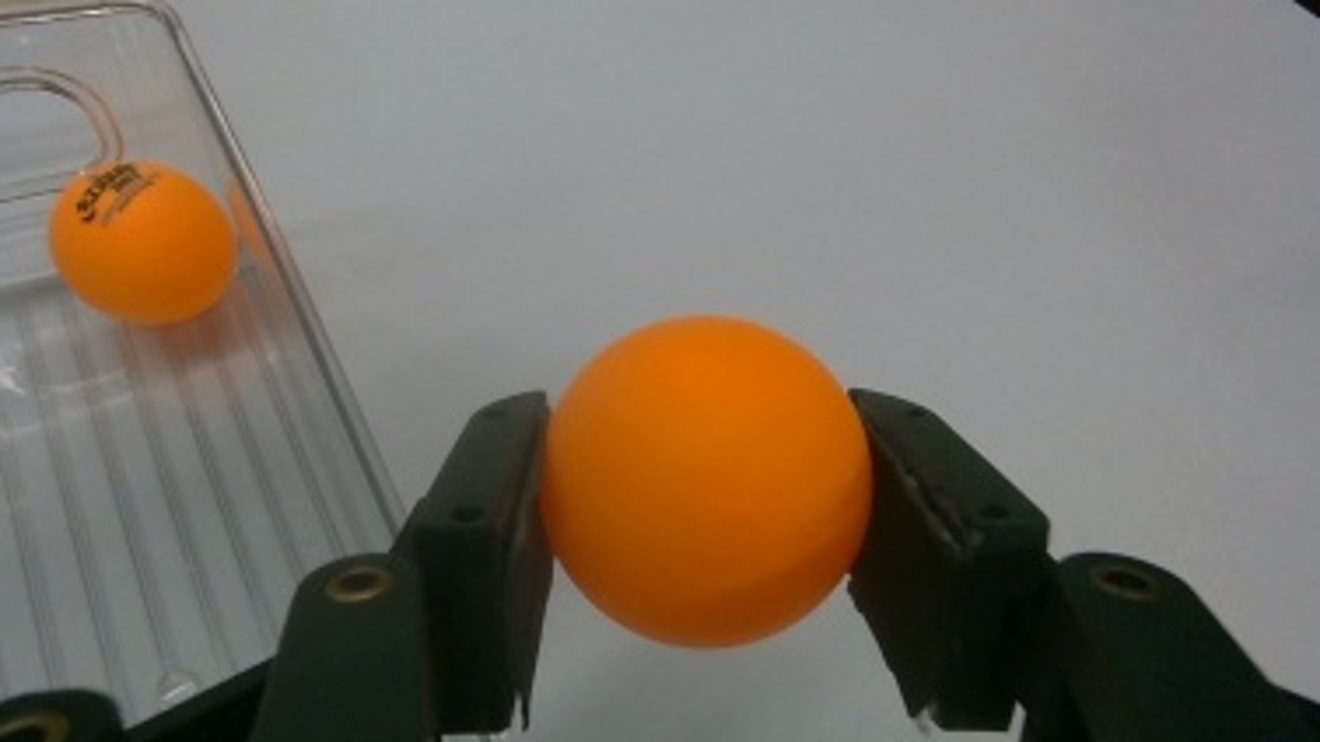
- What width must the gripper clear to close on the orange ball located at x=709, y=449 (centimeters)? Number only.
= 3.5
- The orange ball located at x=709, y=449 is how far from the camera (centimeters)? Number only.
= 6.8
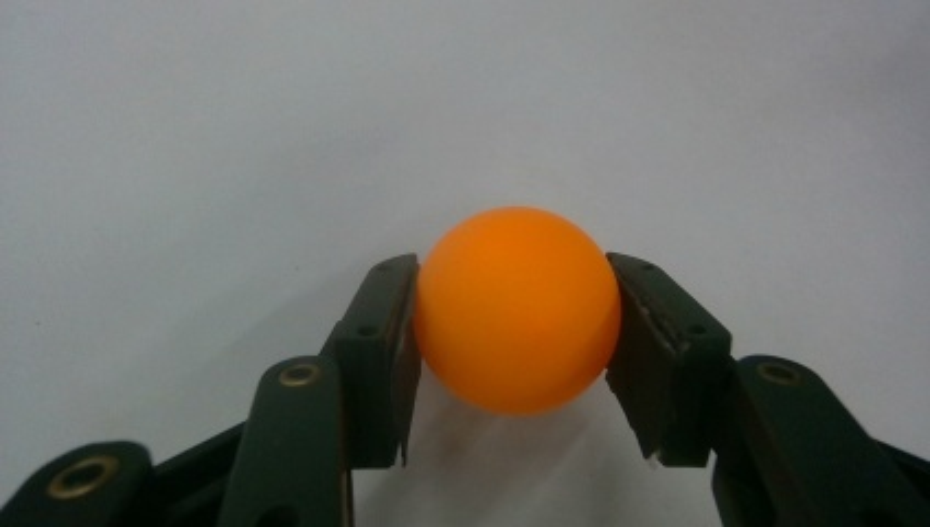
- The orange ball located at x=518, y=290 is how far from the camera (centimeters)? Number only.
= 6.9
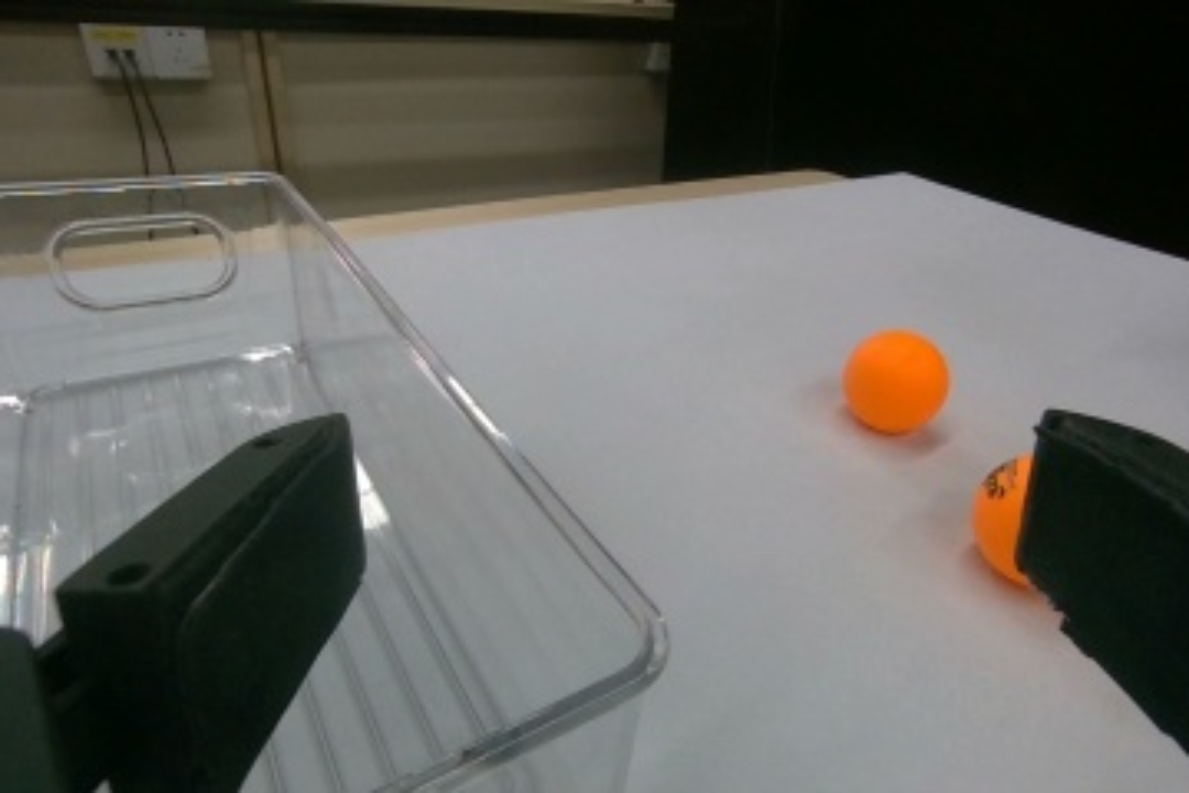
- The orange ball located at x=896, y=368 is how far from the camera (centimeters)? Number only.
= 27.0
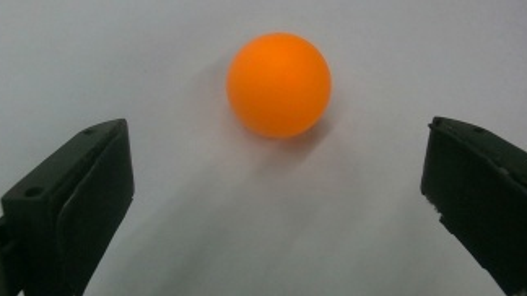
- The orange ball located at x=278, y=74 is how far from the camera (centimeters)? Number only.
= 12.0
